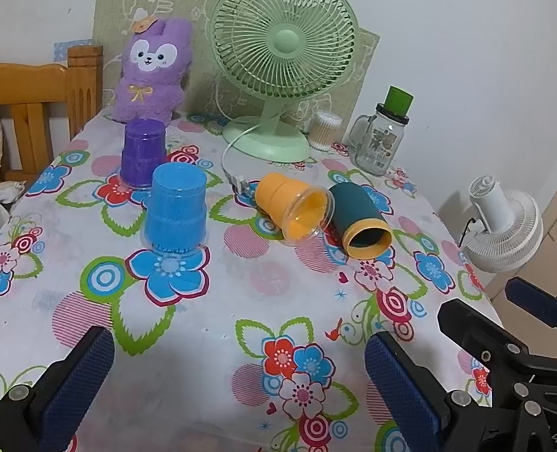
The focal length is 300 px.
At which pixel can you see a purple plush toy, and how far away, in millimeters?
[153, 71], 457 millimeters

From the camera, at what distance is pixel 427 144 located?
0.751 meters

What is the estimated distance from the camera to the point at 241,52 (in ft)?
1.254

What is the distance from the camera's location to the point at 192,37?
1.664ft

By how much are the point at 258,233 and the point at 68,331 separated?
0.238 metres

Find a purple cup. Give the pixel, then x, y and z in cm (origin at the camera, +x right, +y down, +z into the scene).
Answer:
(142, 151), at (-16.4, -9.4, 33.7)

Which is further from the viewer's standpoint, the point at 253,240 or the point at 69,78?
the point at 69,78

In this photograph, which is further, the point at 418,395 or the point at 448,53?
the point at 448,53

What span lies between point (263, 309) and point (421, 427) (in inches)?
8.89

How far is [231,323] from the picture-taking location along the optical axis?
0.261 m

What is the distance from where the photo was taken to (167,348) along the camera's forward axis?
8.76 inches

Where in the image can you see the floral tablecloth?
(213, 292)

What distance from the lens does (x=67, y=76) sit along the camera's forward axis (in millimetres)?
447

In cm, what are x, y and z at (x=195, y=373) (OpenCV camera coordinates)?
(-6.3, 11.7, 21.4)

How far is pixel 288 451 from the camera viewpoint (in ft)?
0.603

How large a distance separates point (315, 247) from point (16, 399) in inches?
13.71

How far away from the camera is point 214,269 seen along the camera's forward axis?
0.303 m

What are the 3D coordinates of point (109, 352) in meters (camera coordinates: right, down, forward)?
(-0.063, 0.048, 0.094)

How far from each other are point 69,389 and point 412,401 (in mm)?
103

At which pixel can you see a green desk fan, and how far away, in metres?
(276, 59), 0.383 metres

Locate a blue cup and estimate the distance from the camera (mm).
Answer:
(175, 209), 271 mm

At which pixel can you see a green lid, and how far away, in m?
(398, 101), 0.529 m

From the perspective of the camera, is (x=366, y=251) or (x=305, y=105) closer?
(x=366, y=251)
